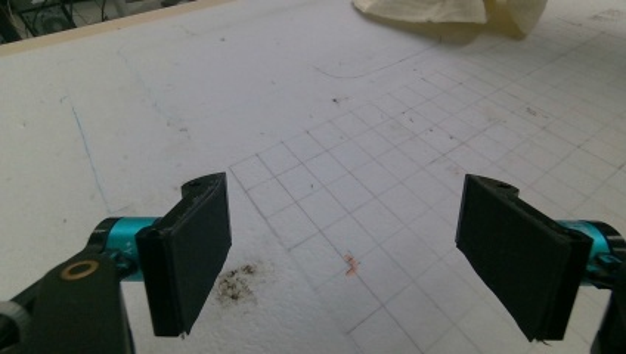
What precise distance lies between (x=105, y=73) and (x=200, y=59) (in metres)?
0.08

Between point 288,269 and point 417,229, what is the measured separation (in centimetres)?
7.1

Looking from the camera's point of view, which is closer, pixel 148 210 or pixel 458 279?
pixel 458 279

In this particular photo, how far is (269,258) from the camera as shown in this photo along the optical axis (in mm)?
159

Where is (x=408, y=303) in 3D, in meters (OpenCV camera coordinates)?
(0.043, 0.057, 0.144)

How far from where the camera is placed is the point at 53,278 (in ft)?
0.20

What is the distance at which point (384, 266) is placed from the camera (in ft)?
0.51

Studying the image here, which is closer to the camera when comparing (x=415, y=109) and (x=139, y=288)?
(x=139, y=288)

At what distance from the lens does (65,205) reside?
0.598ft

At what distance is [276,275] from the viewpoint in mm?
153

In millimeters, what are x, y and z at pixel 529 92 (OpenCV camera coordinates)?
(174, -69, 256)

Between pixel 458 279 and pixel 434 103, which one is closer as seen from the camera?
pixel 458 279

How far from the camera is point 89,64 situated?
0.29m

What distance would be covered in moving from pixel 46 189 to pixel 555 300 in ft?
0.80

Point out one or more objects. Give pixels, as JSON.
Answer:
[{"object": "cloth", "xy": [449, 11]}]

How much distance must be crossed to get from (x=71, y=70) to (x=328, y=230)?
0.28m

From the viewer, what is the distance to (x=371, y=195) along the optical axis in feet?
0.61

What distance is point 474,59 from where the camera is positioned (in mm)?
292
